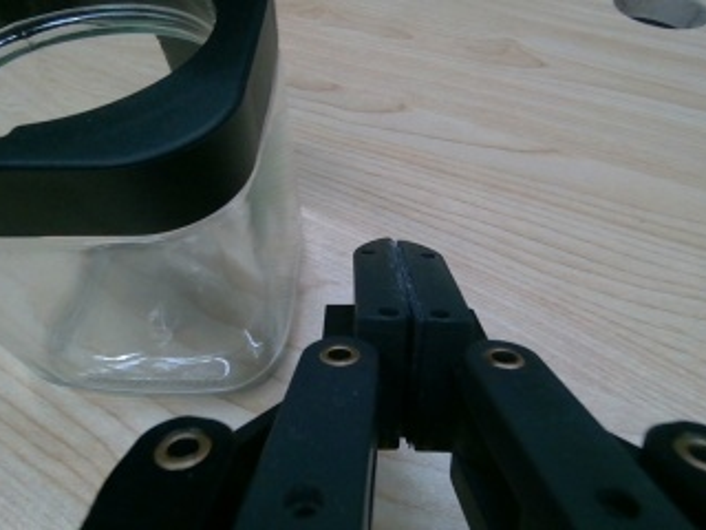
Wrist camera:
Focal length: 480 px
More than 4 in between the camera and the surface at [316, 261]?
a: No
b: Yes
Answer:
b
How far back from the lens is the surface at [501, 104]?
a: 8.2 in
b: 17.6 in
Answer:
a
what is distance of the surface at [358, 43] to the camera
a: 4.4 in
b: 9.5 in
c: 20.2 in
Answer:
b
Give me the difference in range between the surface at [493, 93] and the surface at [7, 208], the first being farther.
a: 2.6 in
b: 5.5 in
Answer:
b
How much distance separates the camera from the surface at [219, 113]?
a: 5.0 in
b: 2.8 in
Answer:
b
